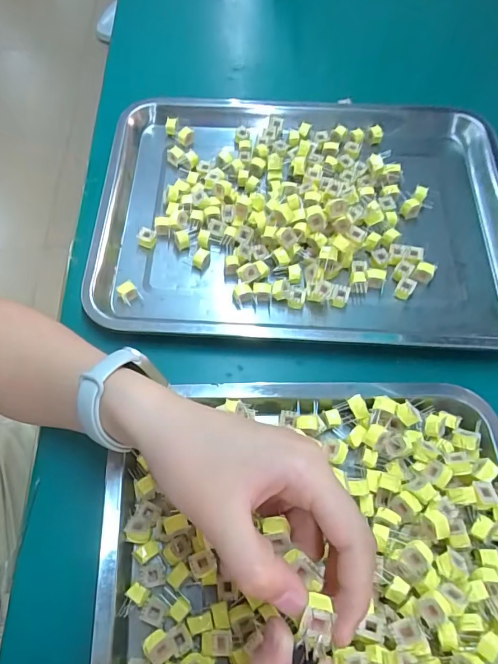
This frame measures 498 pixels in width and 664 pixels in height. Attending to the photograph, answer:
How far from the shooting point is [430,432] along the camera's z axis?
1.092 ft

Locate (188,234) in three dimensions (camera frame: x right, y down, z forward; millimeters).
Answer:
(-60, -92, 416)

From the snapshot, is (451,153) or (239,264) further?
(451,153)

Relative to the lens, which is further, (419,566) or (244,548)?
(419,566)

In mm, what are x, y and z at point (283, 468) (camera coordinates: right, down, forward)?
(15, 63, 194)

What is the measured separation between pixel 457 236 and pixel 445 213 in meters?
0.029

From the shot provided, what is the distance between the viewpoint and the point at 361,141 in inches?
19.02

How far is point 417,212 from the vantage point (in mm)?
448

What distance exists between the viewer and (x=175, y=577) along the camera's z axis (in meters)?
0.273

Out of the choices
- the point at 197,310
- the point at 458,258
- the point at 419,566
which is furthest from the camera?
the point at 458,258

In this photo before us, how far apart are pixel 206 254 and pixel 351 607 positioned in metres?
0.310

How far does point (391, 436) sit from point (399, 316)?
0.122m

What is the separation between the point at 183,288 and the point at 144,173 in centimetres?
16.0

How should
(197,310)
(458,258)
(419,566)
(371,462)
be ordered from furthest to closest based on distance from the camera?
1. (458,258)
2. (197,310)
3. (371,462)
4. (419,566)

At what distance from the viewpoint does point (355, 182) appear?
1.509ft

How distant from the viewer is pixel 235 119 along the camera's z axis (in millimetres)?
491

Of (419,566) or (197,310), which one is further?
(197,310)

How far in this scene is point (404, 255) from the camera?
1.373ft

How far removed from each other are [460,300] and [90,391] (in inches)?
13.09

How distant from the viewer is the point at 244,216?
1.387 ft

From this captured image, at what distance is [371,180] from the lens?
45.9 cm

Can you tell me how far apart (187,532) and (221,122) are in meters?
0.421

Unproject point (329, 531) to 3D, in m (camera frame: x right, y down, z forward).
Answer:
(0.035, 0.088, 0.187)
